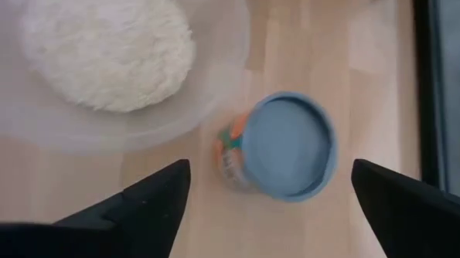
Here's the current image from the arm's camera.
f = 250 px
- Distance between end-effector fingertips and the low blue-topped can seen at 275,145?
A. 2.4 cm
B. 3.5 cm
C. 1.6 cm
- B
